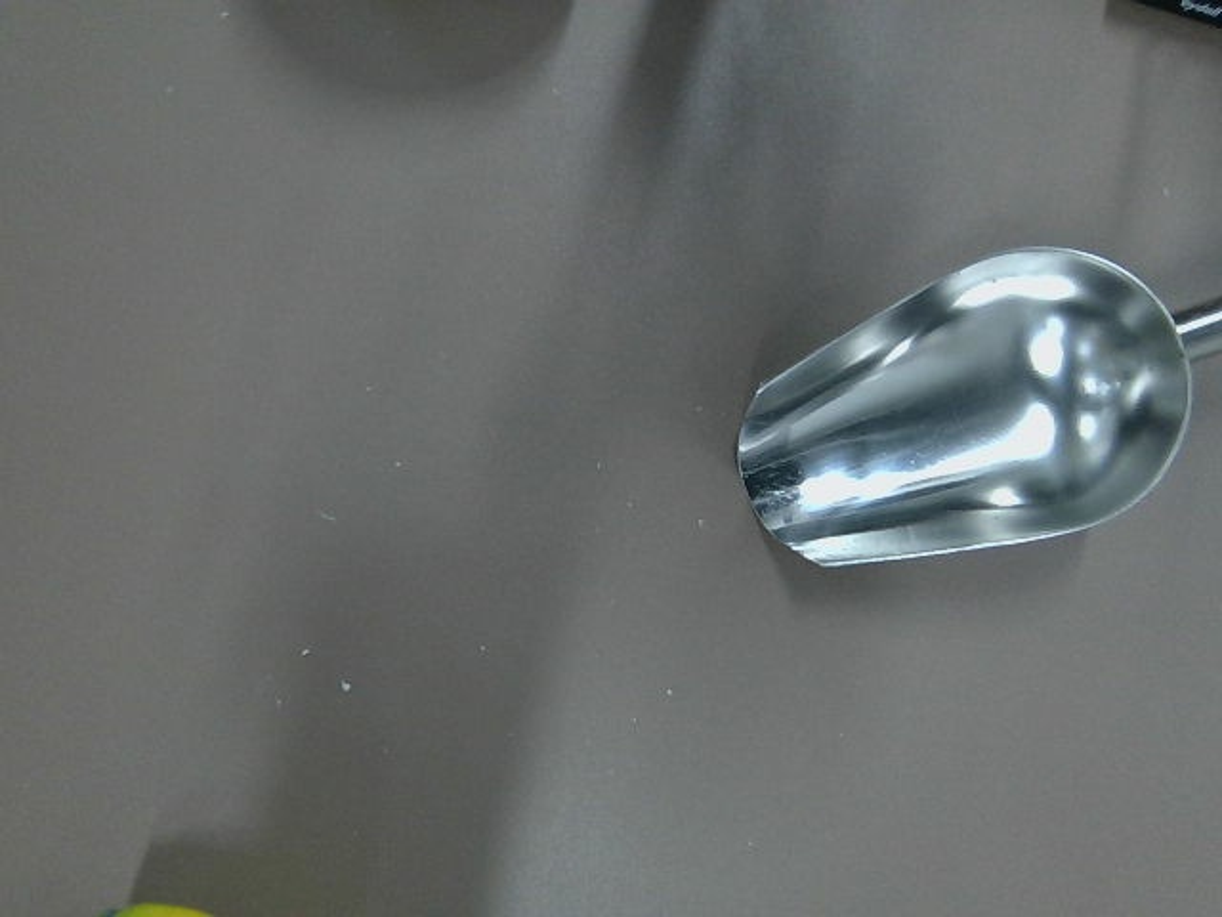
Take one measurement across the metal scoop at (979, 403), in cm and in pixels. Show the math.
Real size: about 15.5 cm
Edge pixels: (738, 444), (1190, 368)
Size in pixels = sqrt((1190 - 738)^2 + (444 - 368)^2) = 458 px
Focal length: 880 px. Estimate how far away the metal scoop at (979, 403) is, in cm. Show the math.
Depth = focal length * real size / size in pixels = 880 * 15.5 / 458 = 29.8 cm
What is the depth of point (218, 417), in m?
0.331
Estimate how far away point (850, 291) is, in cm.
34.3
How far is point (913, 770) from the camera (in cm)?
32.8
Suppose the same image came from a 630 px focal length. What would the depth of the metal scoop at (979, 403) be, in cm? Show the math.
Depth = focal length * real size / size in pixels = 630 * 15.5 / 458 = 21.3 cm
